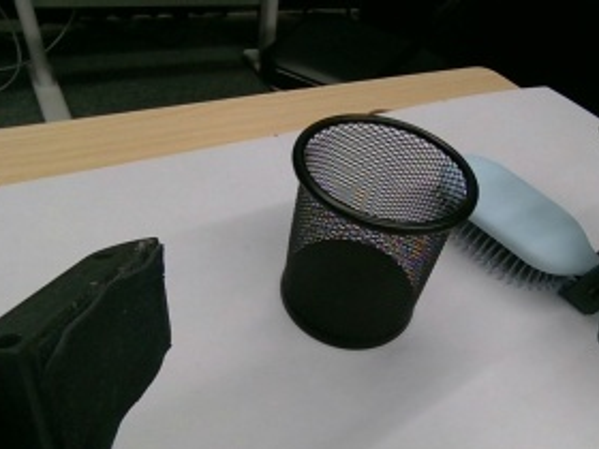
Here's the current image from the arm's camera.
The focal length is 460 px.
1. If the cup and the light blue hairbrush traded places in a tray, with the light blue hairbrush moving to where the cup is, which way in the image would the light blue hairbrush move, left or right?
left
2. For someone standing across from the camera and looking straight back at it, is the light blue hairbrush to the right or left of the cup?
left
